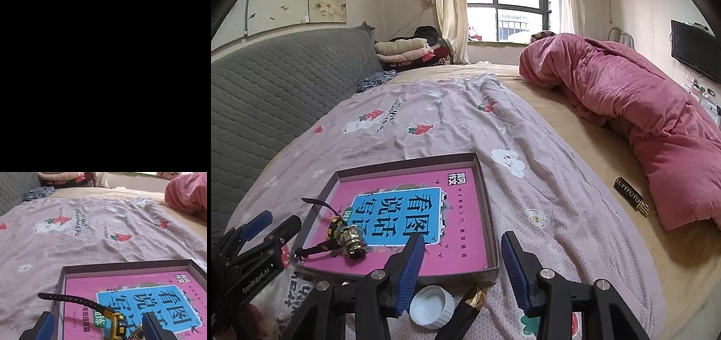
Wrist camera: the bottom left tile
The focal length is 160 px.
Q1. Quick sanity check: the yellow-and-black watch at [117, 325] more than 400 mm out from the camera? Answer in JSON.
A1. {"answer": false}

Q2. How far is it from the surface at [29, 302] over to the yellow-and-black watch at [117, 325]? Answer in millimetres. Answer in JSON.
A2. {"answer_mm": 168}

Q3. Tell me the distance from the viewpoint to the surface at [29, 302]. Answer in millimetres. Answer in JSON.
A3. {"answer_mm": 260}

